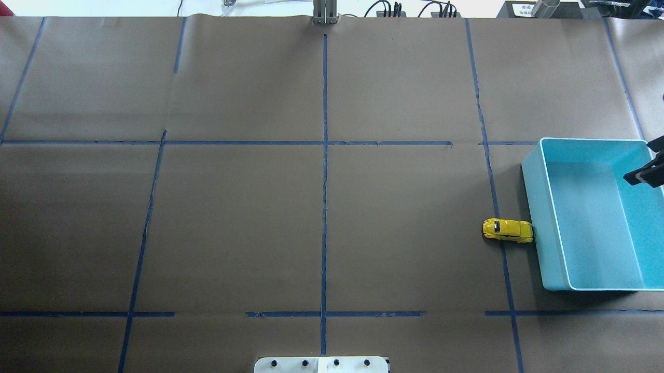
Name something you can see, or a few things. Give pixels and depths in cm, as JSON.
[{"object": "aluminium frame post", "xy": [324, 11], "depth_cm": 99.0}, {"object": "black power strip", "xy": [451, 11], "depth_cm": 112.9}]
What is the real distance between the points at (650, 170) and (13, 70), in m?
1.425
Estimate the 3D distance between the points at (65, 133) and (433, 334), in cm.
98.1
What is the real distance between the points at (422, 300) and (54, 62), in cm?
112.2
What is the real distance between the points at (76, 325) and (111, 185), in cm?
30.8
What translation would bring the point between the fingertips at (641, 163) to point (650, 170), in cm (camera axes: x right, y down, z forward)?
-5.0, 1.6, -7.4
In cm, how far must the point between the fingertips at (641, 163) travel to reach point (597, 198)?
24.1
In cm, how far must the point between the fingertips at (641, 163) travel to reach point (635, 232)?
27.5
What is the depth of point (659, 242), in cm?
75.7
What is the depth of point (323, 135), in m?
0.902
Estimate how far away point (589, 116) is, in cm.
93.1
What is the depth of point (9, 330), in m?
0.734
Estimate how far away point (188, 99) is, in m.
0.936
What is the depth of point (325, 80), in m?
0.967
